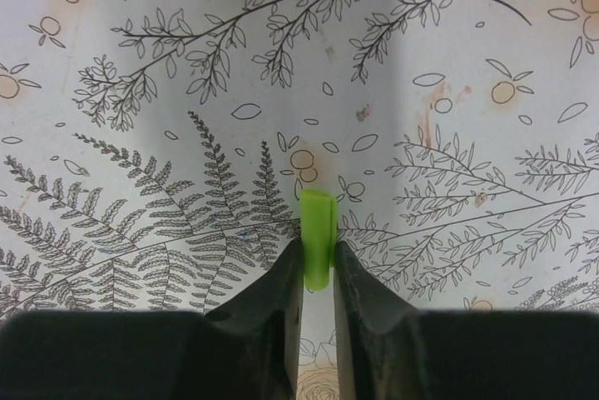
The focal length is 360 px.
### How much distance separates the camera from the bright green pen cap at (x=318, y=203) (m)?
0.138 m

### width of the bright green pen cap at (x=318, y=203) (m)?
0.014 m

